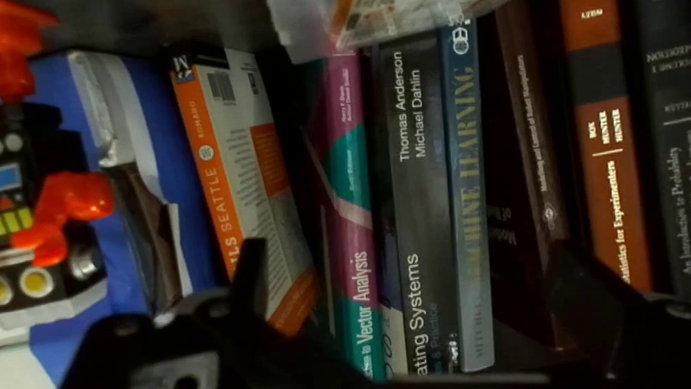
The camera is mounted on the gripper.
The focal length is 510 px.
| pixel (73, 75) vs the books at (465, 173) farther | books at (465, 173) |
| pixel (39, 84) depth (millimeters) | 203 |
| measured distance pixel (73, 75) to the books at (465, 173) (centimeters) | 20.3 |
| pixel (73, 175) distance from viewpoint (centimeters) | 14.7 |
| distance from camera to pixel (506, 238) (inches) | 13.3 |
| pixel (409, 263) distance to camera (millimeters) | 287 |
